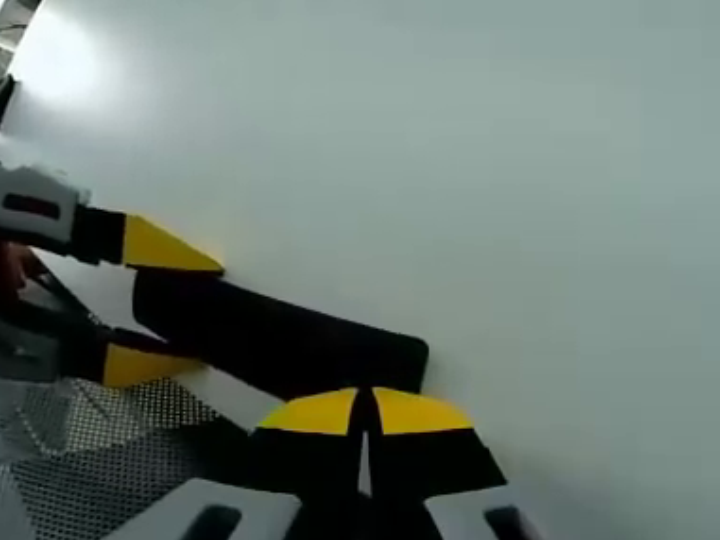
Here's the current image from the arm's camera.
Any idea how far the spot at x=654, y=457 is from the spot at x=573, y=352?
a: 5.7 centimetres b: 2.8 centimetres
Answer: a
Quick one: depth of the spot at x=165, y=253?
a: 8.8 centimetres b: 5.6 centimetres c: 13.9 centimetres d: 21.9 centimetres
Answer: c
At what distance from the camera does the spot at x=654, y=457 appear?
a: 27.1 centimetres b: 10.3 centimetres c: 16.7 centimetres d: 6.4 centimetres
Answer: b
